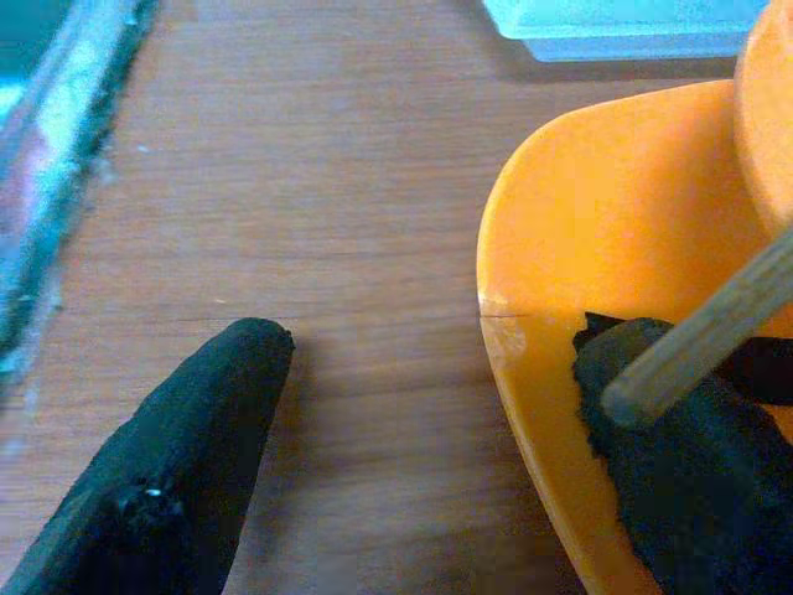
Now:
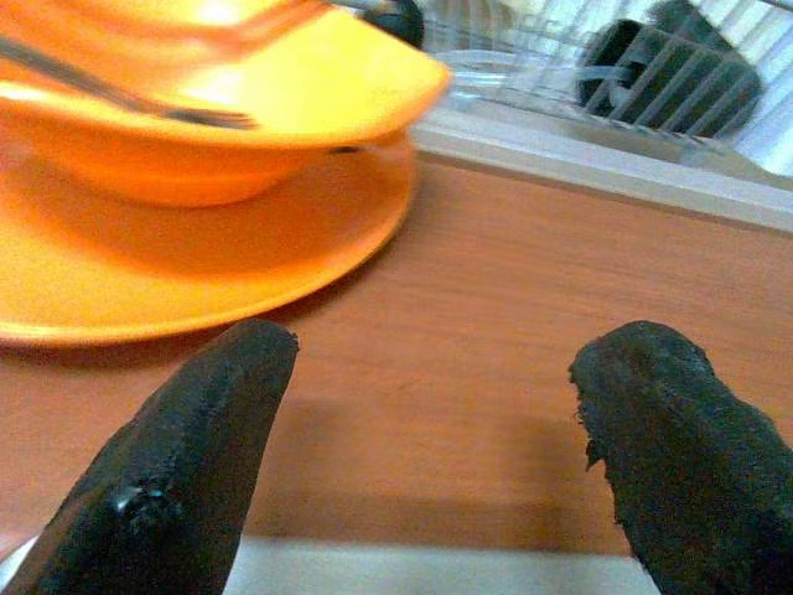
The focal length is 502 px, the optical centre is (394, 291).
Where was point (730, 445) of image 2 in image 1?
on the gripper
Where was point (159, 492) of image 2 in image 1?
on the gripper
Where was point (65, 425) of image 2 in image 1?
out of view
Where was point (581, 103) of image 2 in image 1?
out of view
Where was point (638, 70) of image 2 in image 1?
out of view
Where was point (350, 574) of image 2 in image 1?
out of view
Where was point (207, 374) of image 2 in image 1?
on the gripper
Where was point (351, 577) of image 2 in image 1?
out of view
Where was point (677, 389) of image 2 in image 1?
on the gripper
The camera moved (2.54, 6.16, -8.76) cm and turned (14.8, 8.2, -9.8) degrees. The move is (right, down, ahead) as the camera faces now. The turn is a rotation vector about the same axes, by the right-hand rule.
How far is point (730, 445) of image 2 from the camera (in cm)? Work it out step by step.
Match in image 1: it moves with the camera, so can't triangulate
Depth by eye ≈ 6.3 cm
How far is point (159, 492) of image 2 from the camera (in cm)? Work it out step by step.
Match in image 1: it moves with the camera, so can't triangulate
Depth by eye ≈ 5.8 cm
